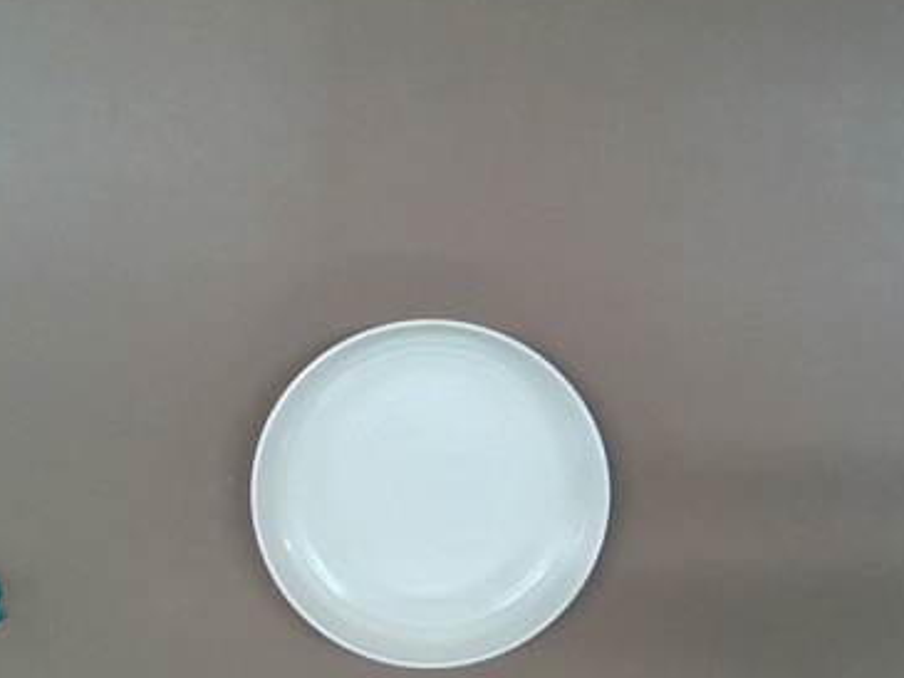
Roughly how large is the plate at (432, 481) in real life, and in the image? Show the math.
Actual size ~ 19.7 cm
Edge pixels: (253, 493), (608, 493)
Size in the image = 608 - 253 = 355 px
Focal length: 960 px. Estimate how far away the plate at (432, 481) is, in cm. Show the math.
Distance from the camera = focal length * actual size / size in the image = 960 * 19.7 / 355 = 53.3 cm
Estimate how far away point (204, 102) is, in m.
0.518
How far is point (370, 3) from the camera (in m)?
0.512
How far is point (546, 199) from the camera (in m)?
0.530
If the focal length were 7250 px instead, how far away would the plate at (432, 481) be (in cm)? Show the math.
Distance from the camera = focal length * actual size / size in the image = 7250 * 19.7 / 355 = 402.3 cm
